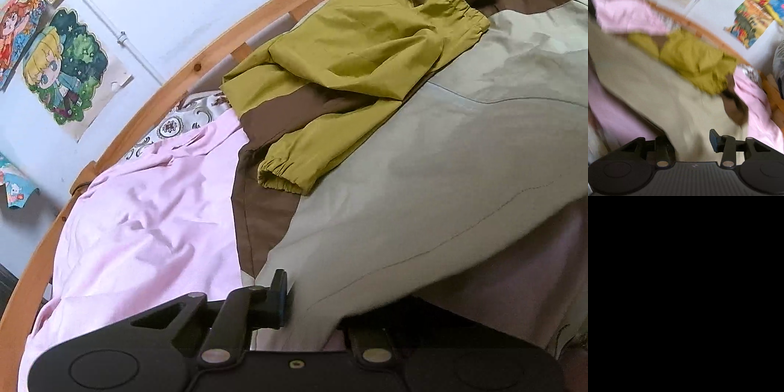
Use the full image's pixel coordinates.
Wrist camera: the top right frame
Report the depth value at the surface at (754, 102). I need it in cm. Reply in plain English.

The surface at (754, 102) appears at a camera distance of 41.1 centimeters.

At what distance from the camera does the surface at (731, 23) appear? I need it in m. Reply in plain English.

Looking through the camera, the surface at (731, 23) is about 0.623 meters away.

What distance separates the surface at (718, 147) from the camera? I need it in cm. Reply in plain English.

From where the picture was taken, the surface at (718, 147) is about 8.8 centimeters away.

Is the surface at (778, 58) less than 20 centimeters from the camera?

no

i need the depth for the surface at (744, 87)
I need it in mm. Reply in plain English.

The surface at (744, 87) appears at a camera distance of 449 millimeters.

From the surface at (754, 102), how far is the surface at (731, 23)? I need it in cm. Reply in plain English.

The Euclidean distance from the surface at (754, 102) to the surface at (731, 23) measures 60.0 centimeters.

